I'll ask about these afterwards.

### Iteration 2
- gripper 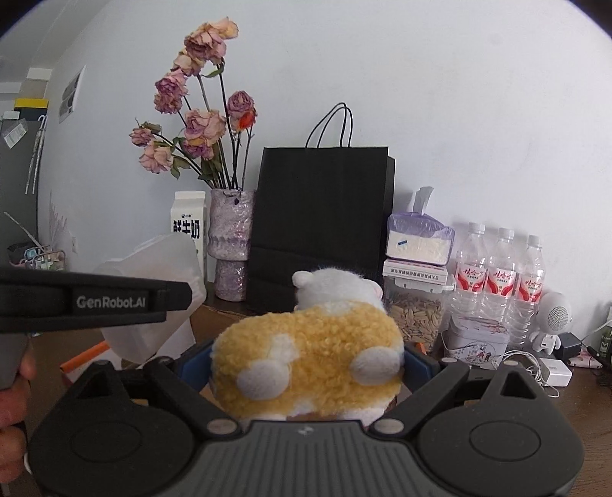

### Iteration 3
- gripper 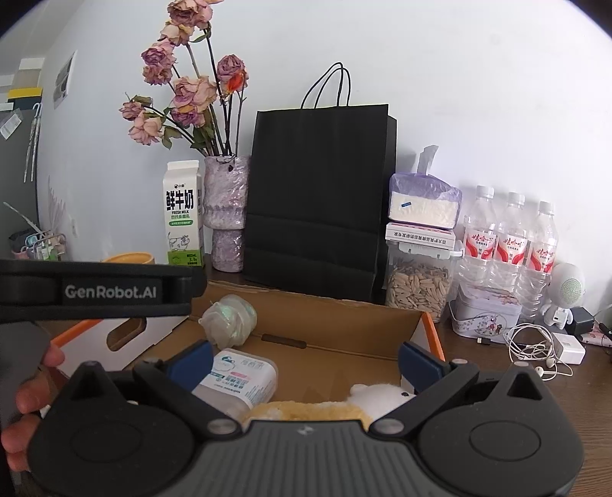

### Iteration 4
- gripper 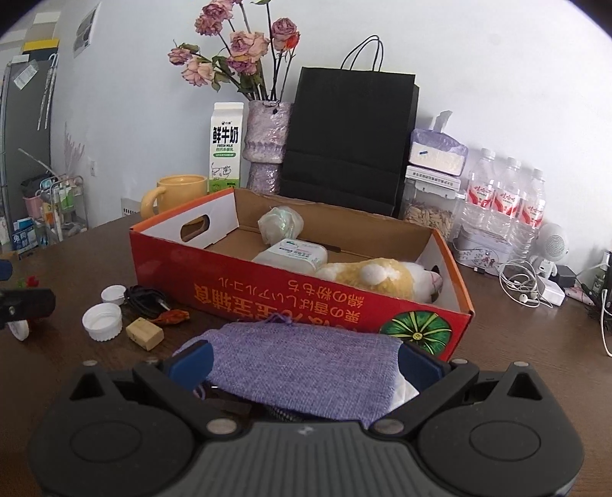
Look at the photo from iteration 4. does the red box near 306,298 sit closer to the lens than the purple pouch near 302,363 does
No.
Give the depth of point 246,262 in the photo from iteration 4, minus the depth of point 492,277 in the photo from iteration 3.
-19.1 cm.
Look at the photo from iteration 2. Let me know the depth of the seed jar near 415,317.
43.1 cm.
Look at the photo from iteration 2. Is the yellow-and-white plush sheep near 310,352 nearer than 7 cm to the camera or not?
No.
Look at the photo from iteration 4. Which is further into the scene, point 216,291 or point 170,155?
Point 170,155.
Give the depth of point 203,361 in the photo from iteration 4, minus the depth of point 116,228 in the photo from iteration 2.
-84.2 cm.
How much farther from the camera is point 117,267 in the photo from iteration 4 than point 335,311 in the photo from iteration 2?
19.5 cm.
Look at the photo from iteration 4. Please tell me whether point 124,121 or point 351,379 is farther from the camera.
Point 124,121.
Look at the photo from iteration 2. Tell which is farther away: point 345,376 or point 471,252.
Point 471,252.
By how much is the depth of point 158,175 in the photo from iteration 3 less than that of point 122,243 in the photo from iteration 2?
19.3 cm.
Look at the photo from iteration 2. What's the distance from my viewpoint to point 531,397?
6.0 cm.
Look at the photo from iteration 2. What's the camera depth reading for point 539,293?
39.1 cm.
